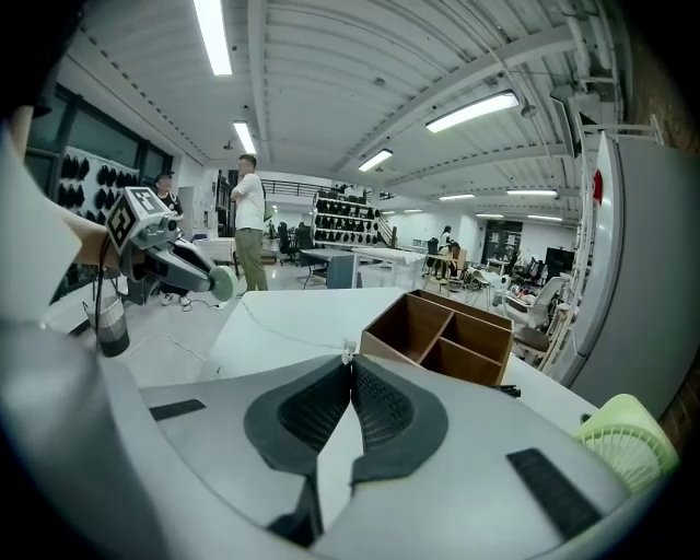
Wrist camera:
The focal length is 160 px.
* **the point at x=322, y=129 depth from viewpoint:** 2.55 m
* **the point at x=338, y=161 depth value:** 4.01 m
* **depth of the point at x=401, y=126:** 2.03 m
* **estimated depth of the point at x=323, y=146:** 3.21 m
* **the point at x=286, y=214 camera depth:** 5.00 m
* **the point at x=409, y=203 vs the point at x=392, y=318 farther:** the point at x=409, y=203
